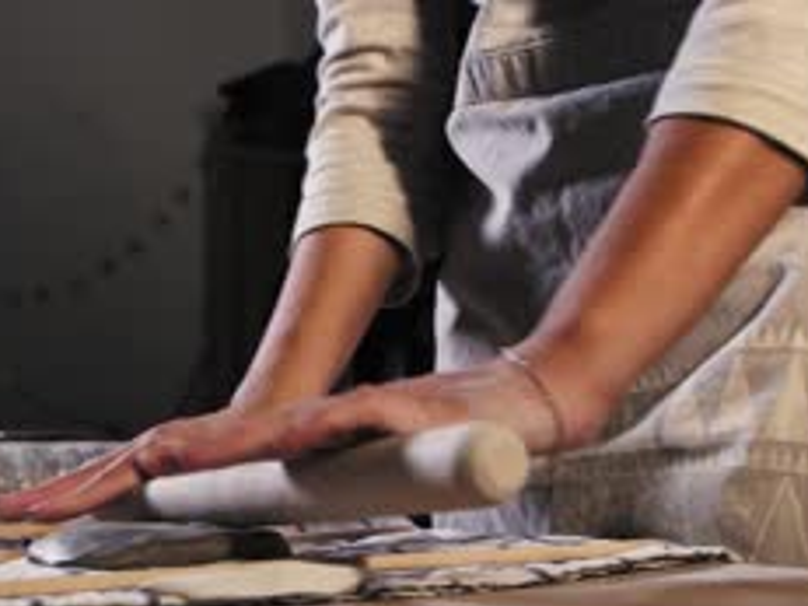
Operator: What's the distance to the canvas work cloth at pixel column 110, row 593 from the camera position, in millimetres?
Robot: About 1162 millimetres.
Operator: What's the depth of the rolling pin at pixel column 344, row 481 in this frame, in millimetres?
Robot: About 1266 millimetres.
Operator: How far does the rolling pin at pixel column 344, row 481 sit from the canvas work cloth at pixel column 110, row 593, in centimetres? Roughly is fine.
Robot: About 17 centimetres.
